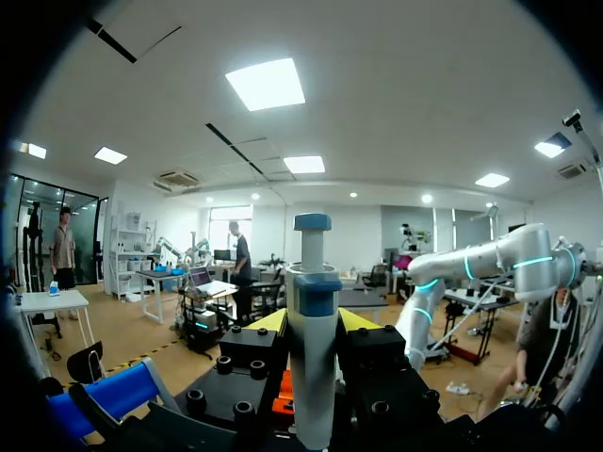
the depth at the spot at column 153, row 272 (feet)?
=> About 8.3 feet.
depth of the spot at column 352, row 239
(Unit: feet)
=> About 17.2 feet.
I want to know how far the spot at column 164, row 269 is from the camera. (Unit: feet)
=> About 9.1 feet.
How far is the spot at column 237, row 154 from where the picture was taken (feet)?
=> About 9.0 feet.
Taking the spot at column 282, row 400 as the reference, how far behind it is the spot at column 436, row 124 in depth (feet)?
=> About 4.3 feet.
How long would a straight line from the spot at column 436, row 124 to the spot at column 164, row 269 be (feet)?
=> About 14.9 feet.
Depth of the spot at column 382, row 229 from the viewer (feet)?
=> About 17.0 feet.
